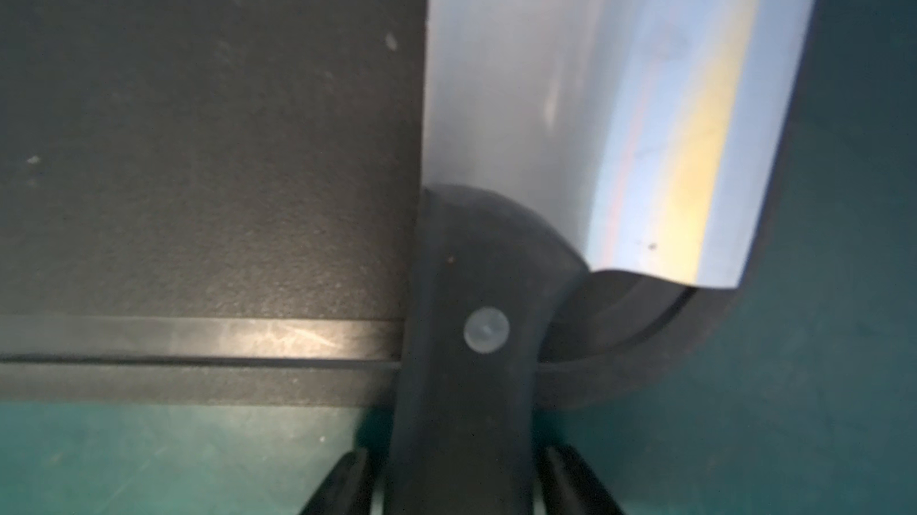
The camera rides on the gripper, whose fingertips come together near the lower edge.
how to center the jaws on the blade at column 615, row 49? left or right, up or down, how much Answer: right by 2.5 centimetres, up by 9.0 centimetres
